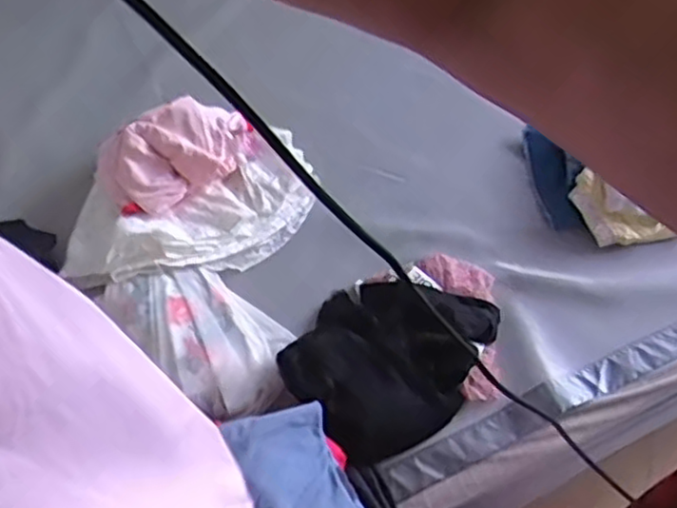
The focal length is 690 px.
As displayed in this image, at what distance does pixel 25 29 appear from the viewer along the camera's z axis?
4.323 feet

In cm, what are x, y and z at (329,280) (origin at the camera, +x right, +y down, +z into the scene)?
(-1.6, 4.6, 120.0)

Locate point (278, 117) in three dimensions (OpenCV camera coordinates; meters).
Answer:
(-0.116, -0.262, 1.321)

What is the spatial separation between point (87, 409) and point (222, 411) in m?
0.535

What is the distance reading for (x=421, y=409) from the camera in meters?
1.013

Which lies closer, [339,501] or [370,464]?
[339,501]

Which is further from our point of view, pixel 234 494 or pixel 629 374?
pixel 629 374

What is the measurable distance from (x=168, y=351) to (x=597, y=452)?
0.667m

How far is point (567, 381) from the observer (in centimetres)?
105.4

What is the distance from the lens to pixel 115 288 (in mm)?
1124

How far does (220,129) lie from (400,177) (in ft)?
1.155

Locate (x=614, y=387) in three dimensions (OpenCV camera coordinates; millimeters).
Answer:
(423, 204, 1053)

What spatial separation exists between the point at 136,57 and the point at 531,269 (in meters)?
0.869

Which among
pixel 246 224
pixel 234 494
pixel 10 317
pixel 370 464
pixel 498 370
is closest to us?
pixel 10 317

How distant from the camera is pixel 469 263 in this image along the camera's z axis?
1168 mm

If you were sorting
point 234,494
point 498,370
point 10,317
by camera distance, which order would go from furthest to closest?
point 498,370, point 234,494, point 10,317

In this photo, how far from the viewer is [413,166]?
1.267 metres

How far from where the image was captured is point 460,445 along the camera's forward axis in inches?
39.66

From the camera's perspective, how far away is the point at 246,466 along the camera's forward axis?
84.5 cm

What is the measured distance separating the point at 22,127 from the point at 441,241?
35.57 inches

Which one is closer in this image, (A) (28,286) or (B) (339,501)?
(A) (28,286)

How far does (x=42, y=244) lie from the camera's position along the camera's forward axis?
121.9 centimetres

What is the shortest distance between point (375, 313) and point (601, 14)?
2.942 feet
